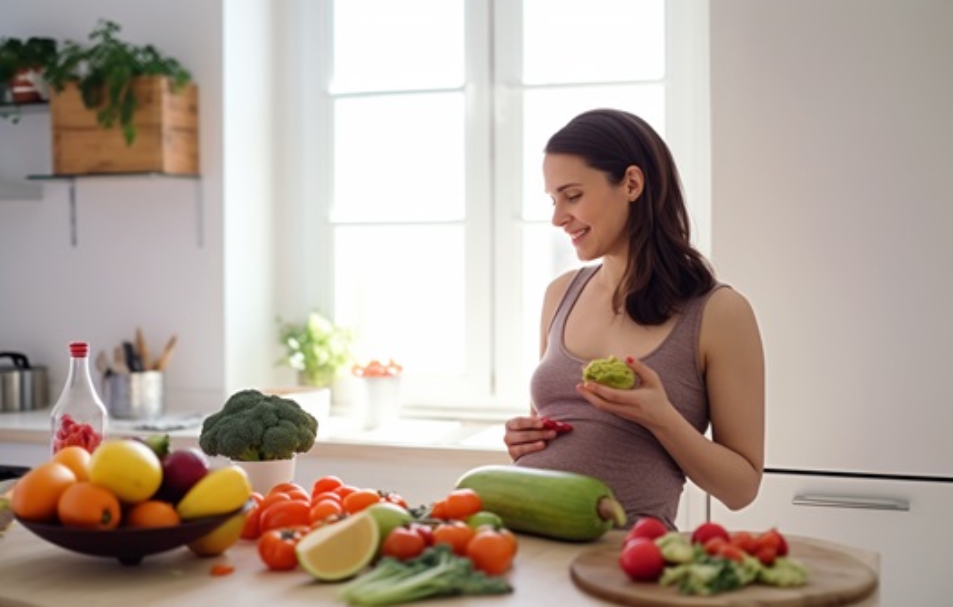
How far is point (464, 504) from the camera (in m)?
1.790
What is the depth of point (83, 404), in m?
2.309
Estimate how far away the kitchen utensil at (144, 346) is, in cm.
383.1
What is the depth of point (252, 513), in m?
1.899
